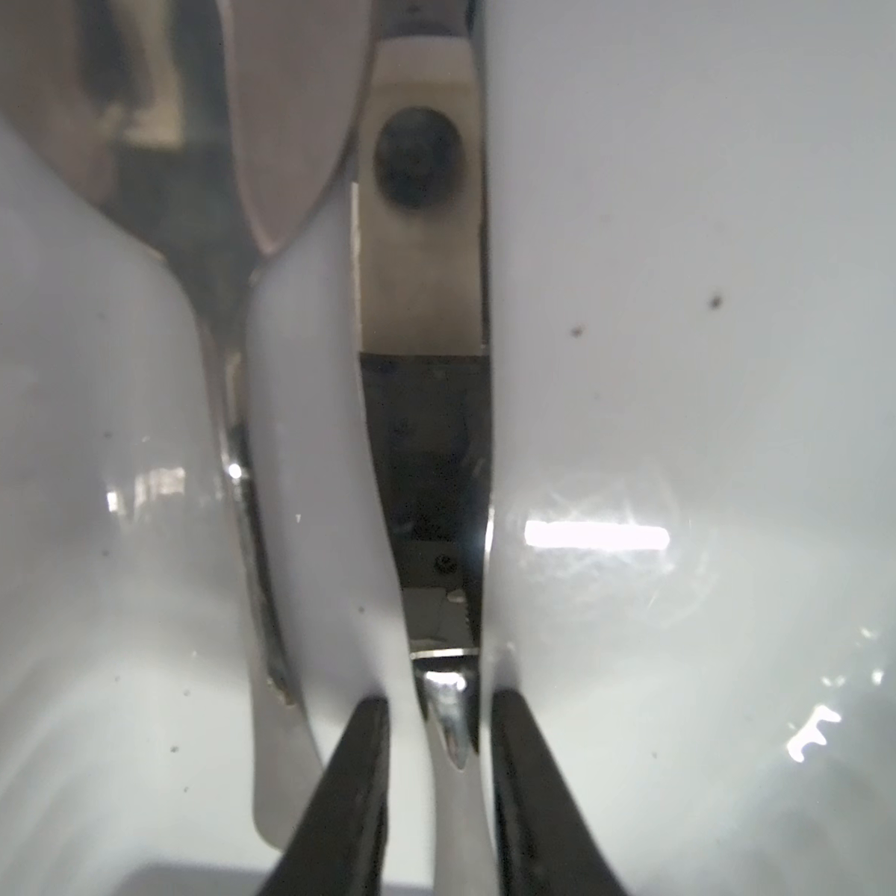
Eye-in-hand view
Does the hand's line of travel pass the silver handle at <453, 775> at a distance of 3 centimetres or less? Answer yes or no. Yes
